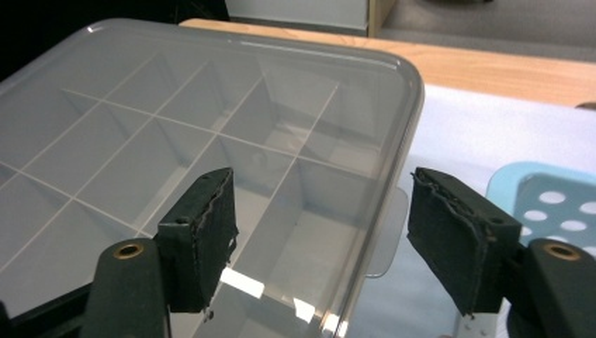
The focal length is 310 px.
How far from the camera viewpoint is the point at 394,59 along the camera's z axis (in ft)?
0.635

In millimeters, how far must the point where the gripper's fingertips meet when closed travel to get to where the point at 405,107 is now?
88

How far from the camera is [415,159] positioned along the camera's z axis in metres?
0.243

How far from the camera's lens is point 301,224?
217mm

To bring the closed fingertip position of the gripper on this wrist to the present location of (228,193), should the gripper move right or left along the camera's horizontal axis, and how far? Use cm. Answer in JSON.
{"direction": "left", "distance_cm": 2.9}

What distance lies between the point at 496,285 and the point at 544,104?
0.266 meters

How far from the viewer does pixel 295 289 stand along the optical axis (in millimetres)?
190

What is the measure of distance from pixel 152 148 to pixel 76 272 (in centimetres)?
9.7

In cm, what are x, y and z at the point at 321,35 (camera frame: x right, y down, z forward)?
(3.3, -17.8, 40.4)

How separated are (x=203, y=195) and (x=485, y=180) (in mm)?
217

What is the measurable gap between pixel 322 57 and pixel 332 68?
1.1 cm

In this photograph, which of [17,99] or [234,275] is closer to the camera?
[234,275]

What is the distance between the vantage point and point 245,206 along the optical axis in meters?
0.231

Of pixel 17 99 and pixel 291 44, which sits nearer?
pixel 291 44

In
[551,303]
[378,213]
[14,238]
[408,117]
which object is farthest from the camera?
[14,238]

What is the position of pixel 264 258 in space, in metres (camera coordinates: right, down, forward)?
(-0.019, 0.053, 0.182)

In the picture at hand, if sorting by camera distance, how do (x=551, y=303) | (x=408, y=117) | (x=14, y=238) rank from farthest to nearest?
(x=14, y=238), (x=408, y=117), (x=551, y=303)

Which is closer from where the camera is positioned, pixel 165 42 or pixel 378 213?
pixel 378 213

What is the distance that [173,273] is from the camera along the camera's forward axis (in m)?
0.069

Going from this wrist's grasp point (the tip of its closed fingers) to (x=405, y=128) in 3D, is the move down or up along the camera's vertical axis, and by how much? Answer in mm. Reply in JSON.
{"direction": "up", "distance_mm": 29}

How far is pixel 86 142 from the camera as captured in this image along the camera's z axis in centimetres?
24.7

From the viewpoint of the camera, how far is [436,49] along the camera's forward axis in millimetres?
352

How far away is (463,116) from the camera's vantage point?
0.264 metres

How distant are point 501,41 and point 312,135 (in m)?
1.400

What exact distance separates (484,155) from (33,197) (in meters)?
0.330

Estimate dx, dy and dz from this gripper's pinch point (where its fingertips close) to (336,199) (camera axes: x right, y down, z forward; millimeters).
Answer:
(18, 11, 92)

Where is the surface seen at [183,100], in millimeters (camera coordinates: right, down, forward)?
(-94, -57, 252)
